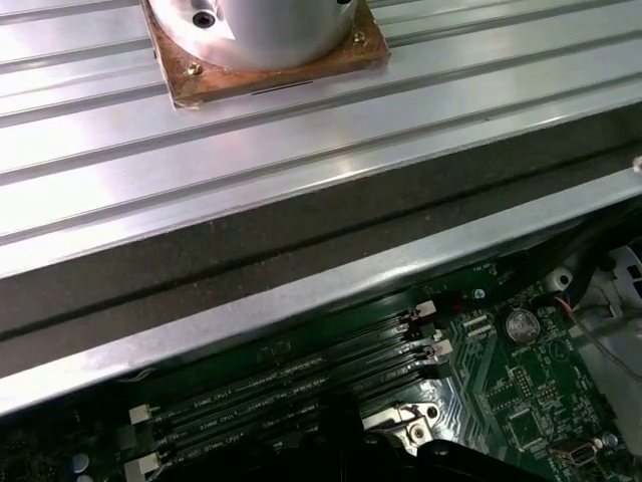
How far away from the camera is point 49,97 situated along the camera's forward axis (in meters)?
0.253

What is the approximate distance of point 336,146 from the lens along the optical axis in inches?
10.62

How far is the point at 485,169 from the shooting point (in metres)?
0.072

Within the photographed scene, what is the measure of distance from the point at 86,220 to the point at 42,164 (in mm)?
47

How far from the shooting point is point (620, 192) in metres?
0.077

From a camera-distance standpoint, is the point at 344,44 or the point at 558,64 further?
the point at 558,64

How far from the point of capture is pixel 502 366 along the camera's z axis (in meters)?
0.216

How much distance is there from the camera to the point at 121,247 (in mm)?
59

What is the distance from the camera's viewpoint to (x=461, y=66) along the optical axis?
0.996 ft

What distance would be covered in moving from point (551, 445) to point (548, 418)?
0.013 metres

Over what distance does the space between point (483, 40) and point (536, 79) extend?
52 millimetres

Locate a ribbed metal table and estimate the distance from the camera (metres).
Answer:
(301,132), 0.270 metres

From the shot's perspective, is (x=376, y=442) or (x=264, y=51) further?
(x=264, y=51)

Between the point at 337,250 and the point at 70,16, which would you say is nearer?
the point at 337,250

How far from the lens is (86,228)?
0.233 metres

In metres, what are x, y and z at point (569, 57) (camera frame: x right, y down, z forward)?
(0.203, -0.155, 0.322)

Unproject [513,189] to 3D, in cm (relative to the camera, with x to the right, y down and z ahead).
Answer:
(3.6, -1.1, 7.4)

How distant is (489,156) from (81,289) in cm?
7.2
